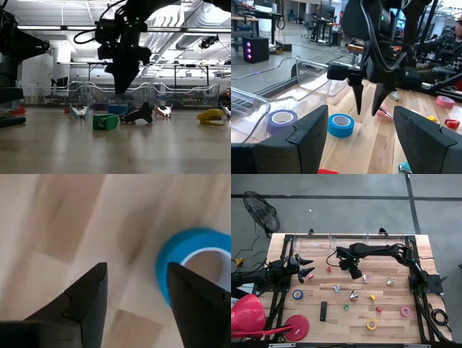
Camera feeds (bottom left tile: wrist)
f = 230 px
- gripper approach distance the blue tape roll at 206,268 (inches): 2
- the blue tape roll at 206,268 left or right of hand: right
